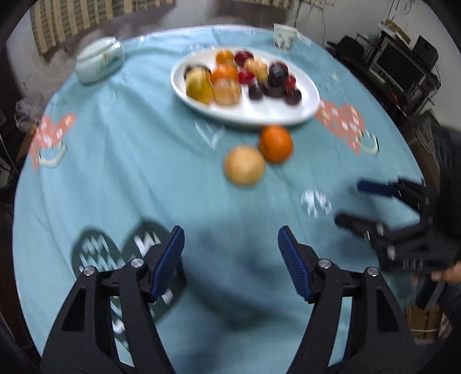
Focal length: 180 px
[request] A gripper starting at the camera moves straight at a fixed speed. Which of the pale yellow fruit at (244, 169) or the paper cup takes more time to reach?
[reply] the paper cup
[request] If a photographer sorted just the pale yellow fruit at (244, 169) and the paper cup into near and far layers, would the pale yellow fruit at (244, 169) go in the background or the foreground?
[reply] the foreground
